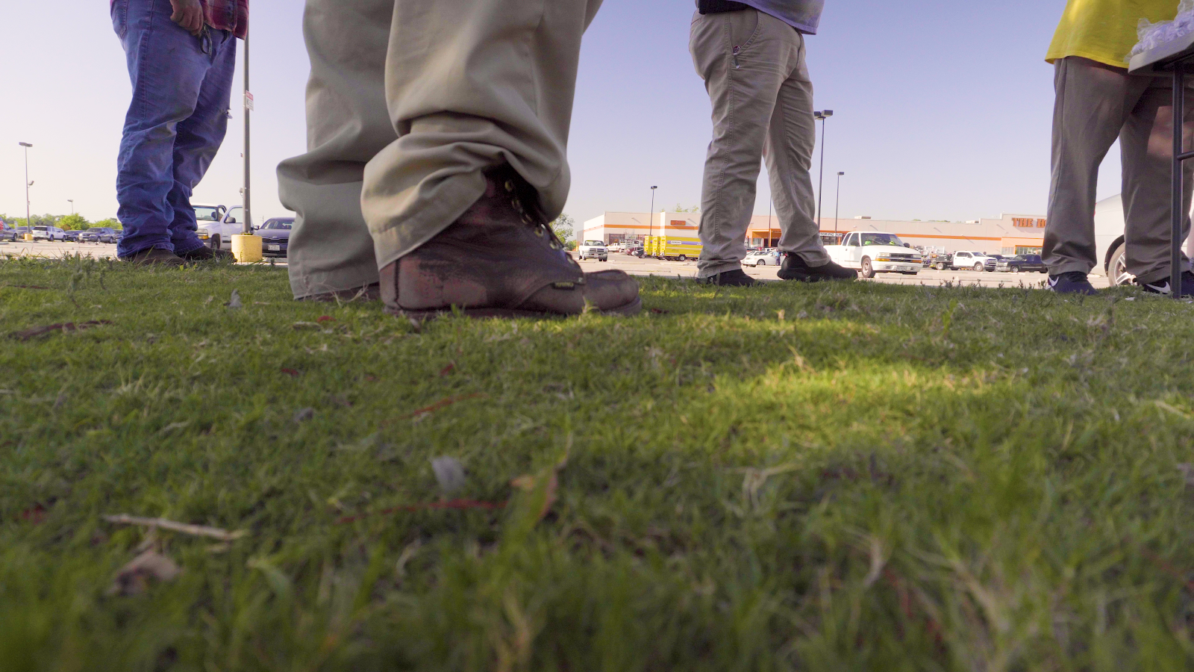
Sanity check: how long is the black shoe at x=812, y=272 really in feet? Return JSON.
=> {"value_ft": 0.9}
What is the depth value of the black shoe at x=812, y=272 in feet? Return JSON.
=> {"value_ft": 9.1}
